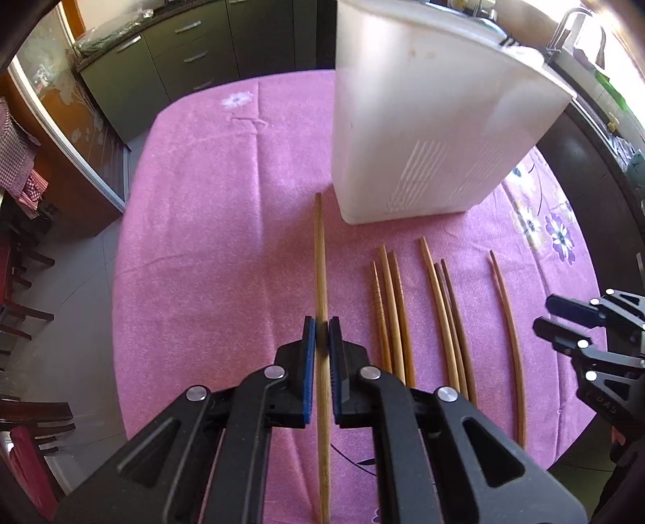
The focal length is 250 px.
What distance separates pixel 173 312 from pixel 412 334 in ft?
0.60

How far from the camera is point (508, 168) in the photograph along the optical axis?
0.14 m

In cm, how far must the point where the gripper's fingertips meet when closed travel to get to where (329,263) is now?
6.5

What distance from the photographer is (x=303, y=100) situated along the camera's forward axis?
0.25m

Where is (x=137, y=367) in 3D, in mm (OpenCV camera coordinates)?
(-151, 85, 150)

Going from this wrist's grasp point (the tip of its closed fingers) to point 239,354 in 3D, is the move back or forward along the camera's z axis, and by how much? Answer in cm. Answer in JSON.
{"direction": "forward", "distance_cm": 3.0}

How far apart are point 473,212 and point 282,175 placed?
0.606 feet

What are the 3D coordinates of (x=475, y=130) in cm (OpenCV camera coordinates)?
(8.2, -7.0, 9.8)

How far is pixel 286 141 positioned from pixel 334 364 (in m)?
0.22

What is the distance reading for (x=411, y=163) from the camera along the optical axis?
0.12 metres

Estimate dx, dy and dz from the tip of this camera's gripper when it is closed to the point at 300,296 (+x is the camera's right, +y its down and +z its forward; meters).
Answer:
(-0.014, -0.012, 0.045)

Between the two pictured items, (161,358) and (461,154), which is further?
(161,358)

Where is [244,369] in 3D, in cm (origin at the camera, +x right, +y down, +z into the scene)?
(-5.2, 7.4, 15.6)

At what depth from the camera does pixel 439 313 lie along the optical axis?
0.561ft

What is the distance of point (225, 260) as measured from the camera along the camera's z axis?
18.3 cm

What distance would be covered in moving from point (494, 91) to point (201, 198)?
0.23m

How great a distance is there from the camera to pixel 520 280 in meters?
0.18

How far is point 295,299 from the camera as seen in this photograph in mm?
175

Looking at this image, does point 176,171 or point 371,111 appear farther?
point 176,171

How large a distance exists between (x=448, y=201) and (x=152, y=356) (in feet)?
0.88

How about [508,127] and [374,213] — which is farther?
[374,213]

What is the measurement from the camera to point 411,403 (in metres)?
0.06

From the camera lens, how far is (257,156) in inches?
8.65

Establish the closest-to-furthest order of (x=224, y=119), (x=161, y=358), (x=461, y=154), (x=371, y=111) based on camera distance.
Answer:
(x=371, y=111) → (x=461, y=154) → (x=161, y=358) → (x=224, y=119)

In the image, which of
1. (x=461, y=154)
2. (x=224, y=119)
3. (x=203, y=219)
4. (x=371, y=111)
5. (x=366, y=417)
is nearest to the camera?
(x=366, y=417)

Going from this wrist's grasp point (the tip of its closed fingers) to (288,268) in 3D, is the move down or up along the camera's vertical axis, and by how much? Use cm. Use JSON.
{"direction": "up", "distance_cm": 3.1}

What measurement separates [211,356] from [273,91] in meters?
0.31
